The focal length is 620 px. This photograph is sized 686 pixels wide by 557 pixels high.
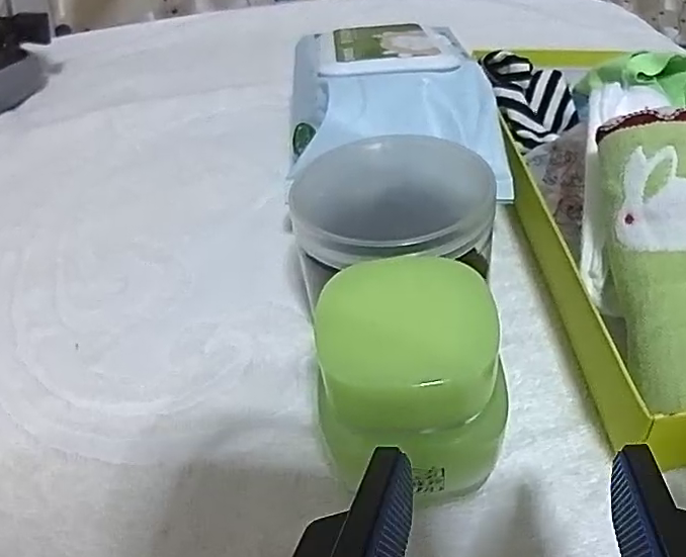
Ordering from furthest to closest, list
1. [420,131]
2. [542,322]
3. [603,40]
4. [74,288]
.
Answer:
[603,40], [74,288], [420,131], [542,322]

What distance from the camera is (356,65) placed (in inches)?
10.28

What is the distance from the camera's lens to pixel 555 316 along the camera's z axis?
0.231 meters

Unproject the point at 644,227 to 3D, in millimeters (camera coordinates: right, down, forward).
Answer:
(96, -17, 184)

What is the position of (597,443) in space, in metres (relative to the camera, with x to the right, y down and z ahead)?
(0.081, 0.054, 0.186)

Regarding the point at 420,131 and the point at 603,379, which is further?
the point at 420,131

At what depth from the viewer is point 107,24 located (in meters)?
0.663

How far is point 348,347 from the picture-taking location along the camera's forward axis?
0.504ft

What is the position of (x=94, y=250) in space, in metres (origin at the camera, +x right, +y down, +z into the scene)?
(-0.128, -0.015, 0.300)

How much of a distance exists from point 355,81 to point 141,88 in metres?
0.266

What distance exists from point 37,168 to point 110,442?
243 millimetres

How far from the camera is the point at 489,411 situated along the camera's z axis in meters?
0.159

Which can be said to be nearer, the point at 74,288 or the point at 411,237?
the point at 411,237

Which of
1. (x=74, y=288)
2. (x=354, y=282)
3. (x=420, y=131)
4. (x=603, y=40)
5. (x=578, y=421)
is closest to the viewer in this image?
(x=354, y=282)

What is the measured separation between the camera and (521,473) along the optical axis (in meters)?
0.182

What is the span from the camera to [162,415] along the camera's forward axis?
21.8 cm

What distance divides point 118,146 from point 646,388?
13.41 inches

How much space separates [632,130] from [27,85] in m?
0.499

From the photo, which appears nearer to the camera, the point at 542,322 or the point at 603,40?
the point at 542,322

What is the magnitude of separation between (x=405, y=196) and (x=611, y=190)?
0.070 meters

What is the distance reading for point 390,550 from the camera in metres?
0.098

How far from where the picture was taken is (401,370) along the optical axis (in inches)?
5.78

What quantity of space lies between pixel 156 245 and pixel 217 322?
7.0 centimetres
